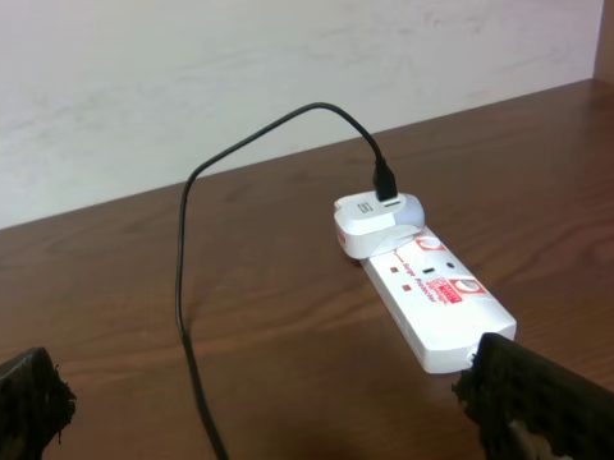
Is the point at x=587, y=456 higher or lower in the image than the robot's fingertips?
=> lower
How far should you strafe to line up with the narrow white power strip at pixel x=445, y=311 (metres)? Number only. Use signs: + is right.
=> 0.128
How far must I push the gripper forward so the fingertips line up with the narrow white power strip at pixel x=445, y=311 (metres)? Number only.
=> 0.158
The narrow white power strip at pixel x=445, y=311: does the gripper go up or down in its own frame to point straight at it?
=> down
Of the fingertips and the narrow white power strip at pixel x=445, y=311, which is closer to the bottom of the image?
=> the fingertips
